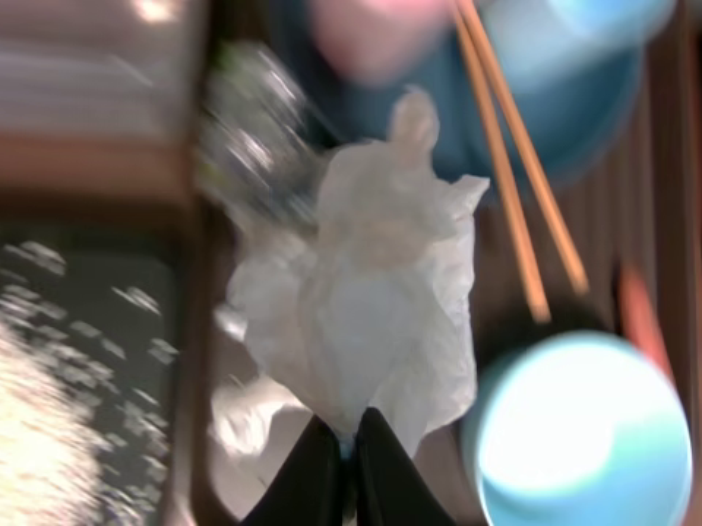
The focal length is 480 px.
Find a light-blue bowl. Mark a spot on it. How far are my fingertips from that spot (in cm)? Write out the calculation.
Where the fingertips would meet: at (338, 432), depth ≈ 9.5 cm
Light-blue bowl: at (578, 459), depth ≈ 28.3 cm
Ahead = object depth − fingertip depth = 28.3 − 9.5 = 18.8 cm
Right of the fingertips ≈ 14.2 cm
Down from the fingertips ≈ 8.4 cm
Distance = √(ahead² + right² + down²) = √(18.8² + 14.2² + 8.4²) = 25.0 cm
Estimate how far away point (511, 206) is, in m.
0.224
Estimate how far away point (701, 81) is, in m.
0.318
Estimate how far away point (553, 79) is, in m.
0.274
